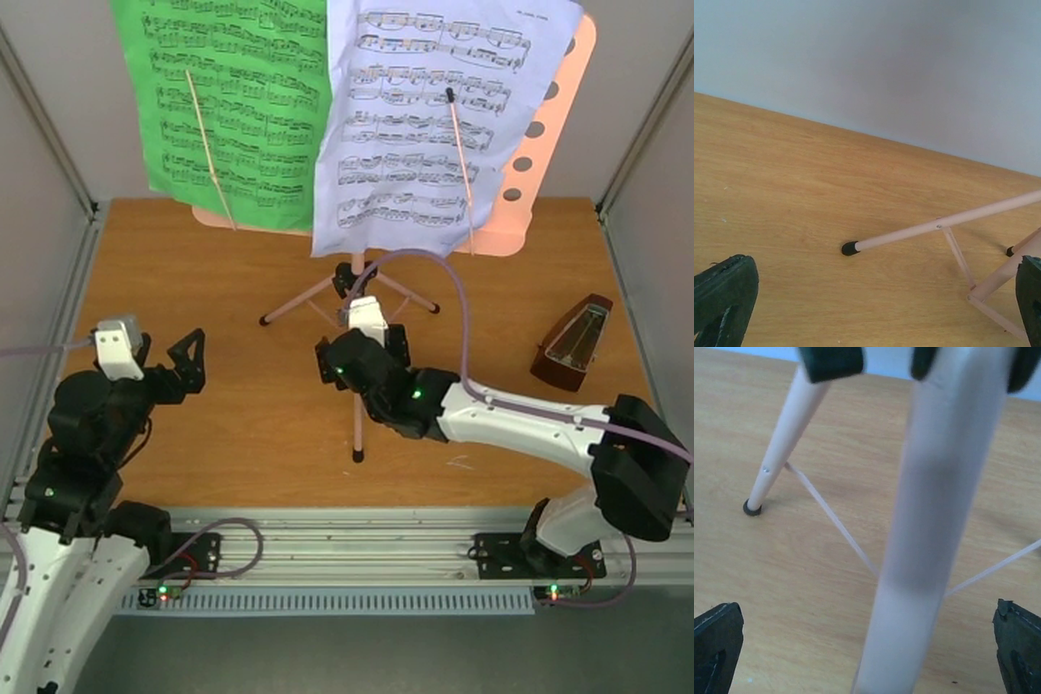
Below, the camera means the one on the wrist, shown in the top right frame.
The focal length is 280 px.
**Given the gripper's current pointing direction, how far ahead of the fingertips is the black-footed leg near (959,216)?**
208 millimeters

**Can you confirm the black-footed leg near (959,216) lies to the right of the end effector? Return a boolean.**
true

